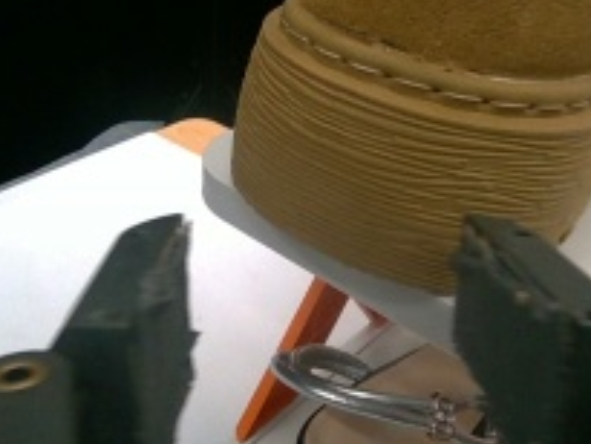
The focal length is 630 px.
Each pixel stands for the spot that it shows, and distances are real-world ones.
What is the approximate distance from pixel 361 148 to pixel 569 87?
0.041m

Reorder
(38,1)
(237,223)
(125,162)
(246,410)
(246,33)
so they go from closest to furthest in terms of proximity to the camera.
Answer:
(237,223) < (246,410) < (125,162) < (38,1) < (246,33)

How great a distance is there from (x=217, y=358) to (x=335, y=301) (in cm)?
8.6

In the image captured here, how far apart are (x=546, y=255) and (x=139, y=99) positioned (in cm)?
142.7

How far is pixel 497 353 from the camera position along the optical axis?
3.48 inches

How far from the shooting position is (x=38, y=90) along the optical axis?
116.1 centimetres

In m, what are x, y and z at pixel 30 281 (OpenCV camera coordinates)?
(-0.165, 0.037, 0.383)

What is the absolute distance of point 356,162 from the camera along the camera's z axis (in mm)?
124

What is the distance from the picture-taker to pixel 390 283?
5.52 inches

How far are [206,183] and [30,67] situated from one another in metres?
1.086

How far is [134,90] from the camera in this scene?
1.407 m

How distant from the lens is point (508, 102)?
11.8 cm

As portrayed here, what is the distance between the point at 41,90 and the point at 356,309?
3.230 feet

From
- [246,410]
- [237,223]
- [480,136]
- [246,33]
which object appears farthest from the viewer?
[246,33]

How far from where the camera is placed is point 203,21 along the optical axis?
149.4 cm

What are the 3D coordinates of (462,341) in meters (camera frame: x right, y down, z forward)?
(0.026, 0.019, 0.099)

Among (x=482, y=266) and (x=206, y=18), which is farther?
(x=206, y=18)

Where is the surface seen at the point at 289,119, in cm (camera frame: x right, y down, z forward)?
(-0.1, -2.1, 13.0)

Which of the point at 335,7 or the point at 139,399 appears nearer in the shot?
the point at 139,399

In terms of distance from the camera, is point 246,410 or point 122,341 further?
point 246,410

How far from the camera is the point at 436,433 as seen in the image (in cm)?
20.7

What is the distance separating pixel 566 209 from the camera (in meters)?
0.132
